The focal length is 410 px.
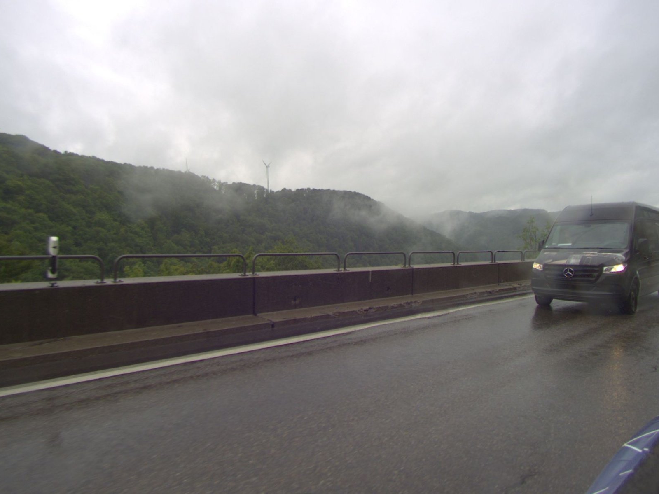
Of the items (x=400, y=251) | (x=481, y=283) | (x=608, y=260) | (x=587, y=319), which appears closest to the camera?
(x=587, y=319)

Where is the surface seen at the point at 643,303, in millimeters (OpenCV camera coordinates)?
(7390, 1275, 10046)

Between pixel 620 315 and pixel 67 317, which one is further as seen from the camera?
pixel 620 315

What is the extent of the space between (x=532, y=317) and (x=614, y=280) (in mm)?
2188

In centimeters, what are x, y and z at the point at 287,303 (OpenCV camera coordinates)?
(-85, 108, 818)

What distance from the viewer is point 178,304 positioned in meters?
6.68

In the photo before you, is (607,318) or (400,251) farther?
(400,251)

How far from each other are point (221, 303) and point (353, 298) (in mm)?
3331

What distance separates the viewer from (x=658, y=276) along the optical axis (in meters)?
10.3

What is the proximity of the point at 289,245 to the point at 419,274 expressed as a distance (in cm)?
3739

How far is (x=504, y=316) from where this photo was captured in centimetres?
858

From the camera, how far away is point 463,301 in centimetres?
1065

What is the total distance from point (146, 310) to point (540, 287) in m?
8.69

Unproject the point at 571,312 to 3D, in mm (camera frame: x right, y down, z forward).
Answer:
(5322, 1385, 9344)

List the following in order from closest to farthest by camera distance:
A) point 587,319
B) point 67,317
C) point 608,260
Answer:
point 67,317 < point 587,319 < point 608,260

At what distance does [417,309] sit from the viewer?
9407 mm

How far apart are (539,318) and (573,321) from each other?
570 mm

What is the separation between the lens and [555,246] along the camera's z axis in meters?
10.4

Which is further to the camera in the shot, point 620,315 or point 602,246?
point 602,246

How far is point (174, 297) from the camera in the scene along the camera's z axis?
6.59 meters

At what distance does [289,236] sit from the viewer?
156 feet

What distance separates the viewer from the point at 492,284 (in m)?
13.7

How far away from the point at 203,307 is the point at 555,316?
721cm
